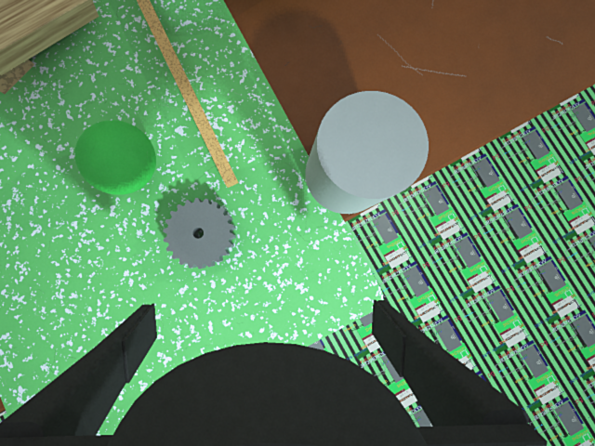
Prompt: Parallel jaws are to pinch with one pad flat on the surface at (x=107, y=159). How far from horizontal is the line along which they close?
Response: ~68 deg

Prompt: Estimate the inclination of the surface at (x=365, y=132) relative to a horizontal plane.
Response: ~0 deg

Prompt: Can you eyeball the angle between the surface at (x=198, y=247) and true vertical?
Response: ~90 deg

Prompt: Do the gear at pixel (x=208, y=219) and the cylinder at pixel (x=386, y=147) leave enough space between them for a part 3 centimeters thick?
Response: yep

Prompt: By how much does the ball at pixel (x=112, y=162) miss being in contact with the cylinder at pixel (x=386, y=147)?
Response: ~10 centimeters

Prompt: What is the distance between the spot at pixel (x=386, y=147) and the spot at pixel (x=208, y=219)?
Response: ~11 centimeters

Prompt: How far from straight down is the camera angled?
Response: ~7 deg

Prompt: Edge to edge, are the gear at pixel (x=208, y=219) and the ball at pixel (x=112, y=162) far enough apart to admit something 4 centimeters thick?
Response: nope

